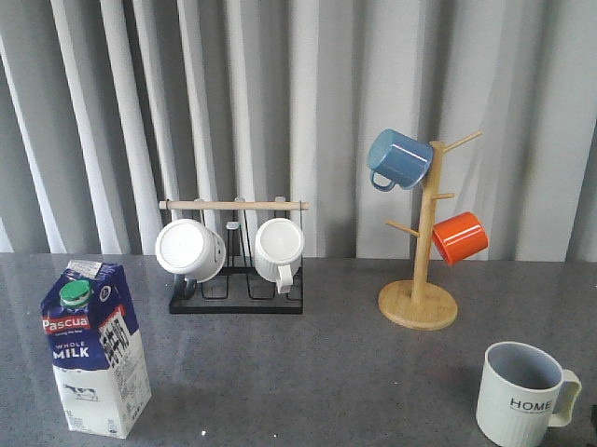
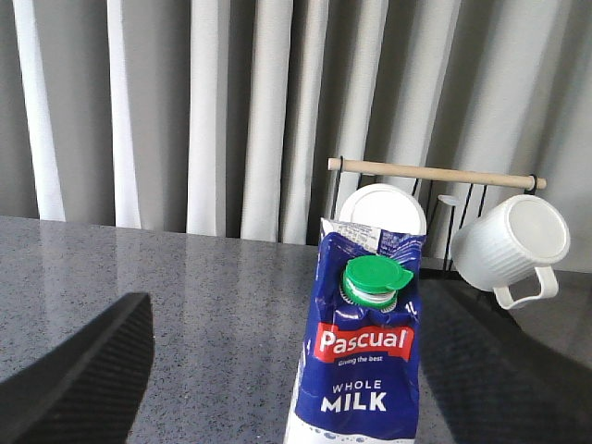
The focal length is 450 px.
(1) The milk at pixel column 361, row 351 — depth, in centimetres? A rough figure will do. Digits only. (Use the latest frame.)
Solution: 24
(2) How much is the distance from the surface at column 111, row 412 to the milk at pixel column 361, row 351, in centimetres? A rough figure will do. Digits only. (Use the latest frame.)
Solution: 17
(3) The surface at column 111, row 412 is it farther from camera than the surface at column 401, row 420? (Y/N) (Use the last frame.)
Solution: N
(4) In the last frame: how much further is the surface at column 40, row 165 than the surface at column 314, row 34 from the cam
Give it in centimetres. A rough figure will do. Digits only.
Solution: 11
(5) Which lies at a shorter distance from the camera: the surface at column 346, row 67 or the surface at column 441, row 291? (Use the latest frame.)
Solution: surface at column 441, row 291
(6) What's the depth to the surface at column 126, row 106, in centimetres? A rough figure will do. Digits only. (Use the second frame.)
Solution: 61
